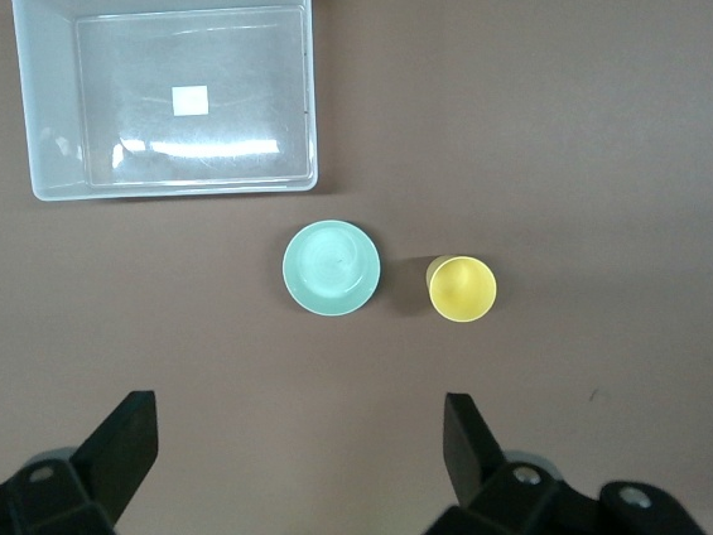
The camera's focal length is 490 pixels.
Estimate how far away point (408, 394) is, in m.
0.662
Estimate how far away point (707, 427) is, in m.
0.659
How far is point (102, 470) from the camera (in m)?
0.117
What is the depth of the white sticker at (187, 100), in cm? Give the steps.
Physical size ≈ 4.4 cm
Opposite edges: (173, 100), (207, 100)
Size in pixels = 207 - 173 = 34 px
Depth = focal length × physical size / size in pixels = 490 × 4.4 / 34 = 63.4 cm
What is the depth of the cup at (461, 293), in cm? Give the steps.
Physical size ≈ 7.8 cm
Opposite edges: (461, 256), (461, 321)
Size in pixels = 321 - 256 = 65 px
Depth = focal length × physical size / size in pixels = 490 × 7.8 / 65 = 58.8 cm
